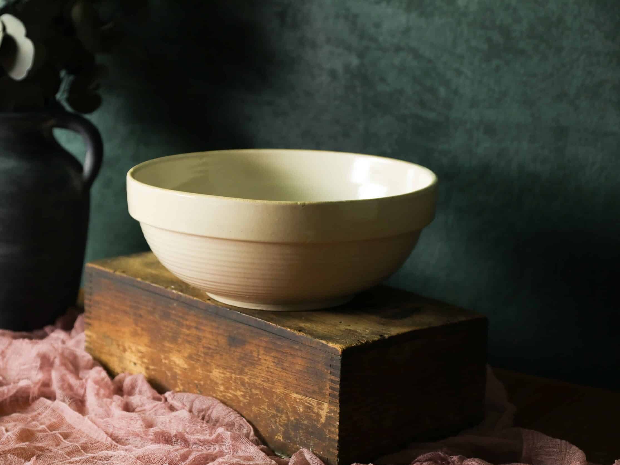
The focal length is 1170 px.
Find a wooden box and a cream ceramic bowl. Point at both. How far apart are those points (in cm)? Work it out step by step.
Wooden box: at (296, 359), depth ~ 98.3 cm
Cream ceramic bowl: at (281, 222), depth ~ 95.8 cm
Gap across the image ~ 11.6 cm
Depth gap = 98.3 - 95.8 = 2.5 cm
Total distance = sqrt(gap across the image**2 + depth gap**2) = sqrt(11.6**2 + 2.5**2) = 11.9 cm
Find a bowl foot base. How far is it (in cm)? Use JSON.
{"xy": [282, 305], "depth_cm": 102.7}
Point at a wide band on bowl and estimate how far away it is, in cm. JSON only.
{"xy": [281, 211], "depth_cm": 95.6}
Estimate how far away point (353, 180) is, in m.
1.145
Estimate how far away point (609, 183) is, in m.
1.130
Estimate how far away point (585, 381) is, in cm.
118.2
